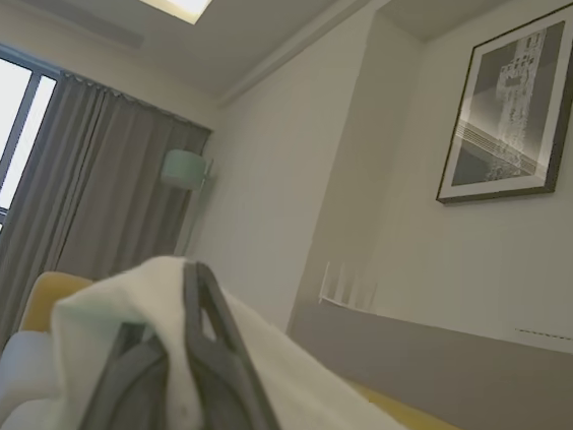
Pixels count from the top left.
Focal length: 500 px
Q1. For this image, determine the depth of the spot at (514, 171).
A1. It's about 1686 millimetres away.

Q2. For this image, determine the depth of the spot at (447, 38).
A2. It's about 2264 millimetres away.

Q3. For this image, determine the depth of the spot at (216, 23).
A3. It's about 3008 millimetres away.

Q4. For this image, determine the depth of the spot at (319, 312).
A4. It's about 1862 millimetres away.

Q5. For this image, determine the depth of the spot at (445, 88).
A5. It's about 2150 millimetres away.

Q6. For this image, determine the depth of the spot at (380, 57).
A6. It's about 2261 millimetres away.

